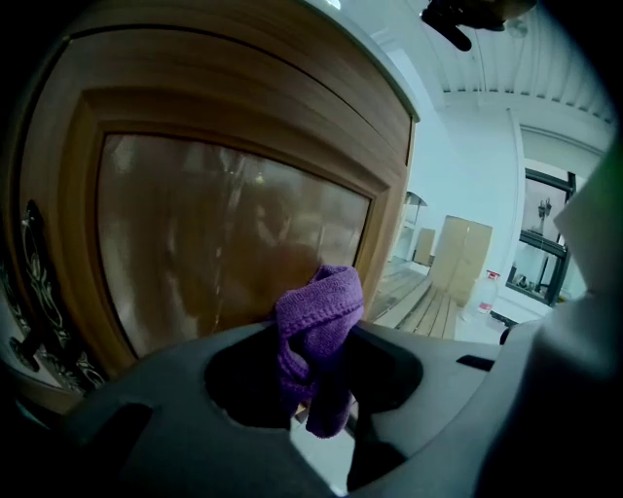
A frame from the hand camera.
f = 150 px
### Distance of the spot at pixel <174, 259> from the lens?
52mm

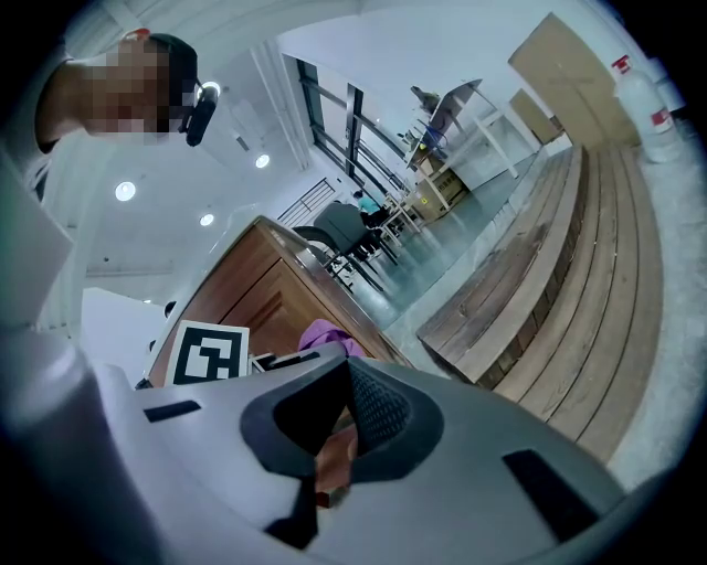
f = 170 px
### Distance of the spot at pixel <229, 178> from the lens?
4265mm

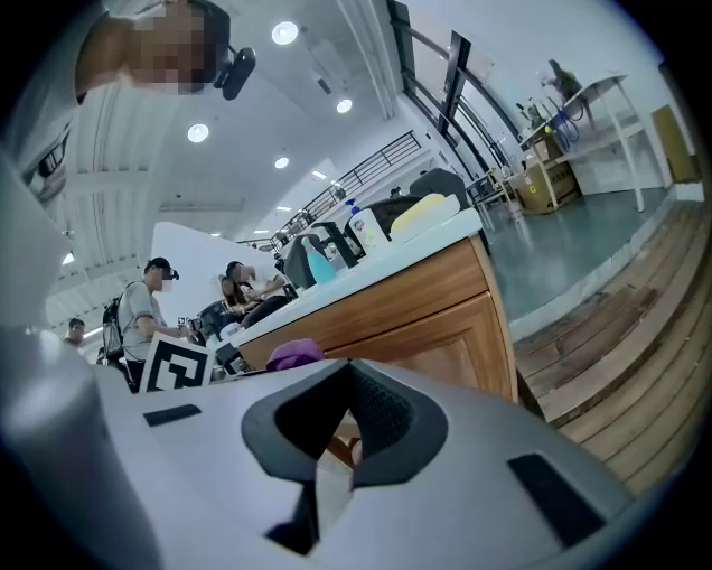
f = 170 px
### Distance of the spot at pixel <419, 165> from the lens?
4778mm

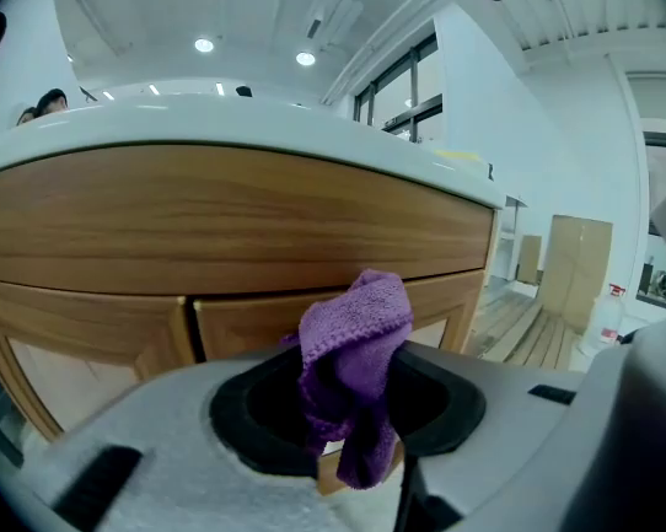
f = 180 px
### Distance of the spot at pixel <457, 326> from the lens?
190mm

